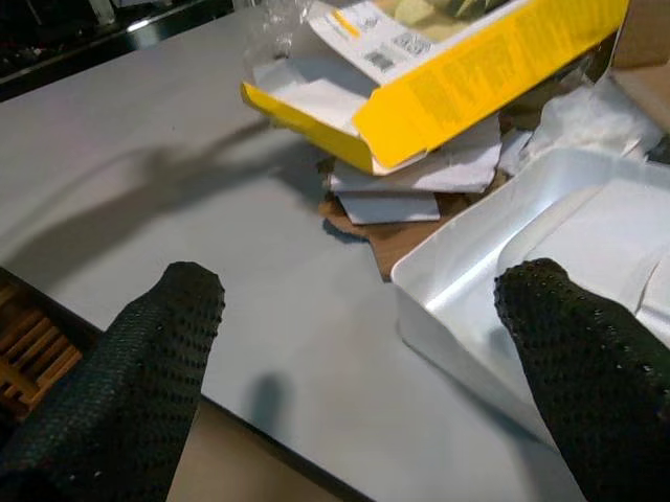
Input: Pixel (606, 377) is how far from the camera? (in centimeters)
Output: 6.5 cm.
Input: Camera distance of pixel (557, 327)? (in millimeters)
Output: 78 mm.
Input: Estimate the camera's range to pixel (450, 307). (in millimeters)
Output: 147 mm.
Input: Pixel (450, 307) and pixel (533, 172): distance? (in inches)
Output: 2.5 in.
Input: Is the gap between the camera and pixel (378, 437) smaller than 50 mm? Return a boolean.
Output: False
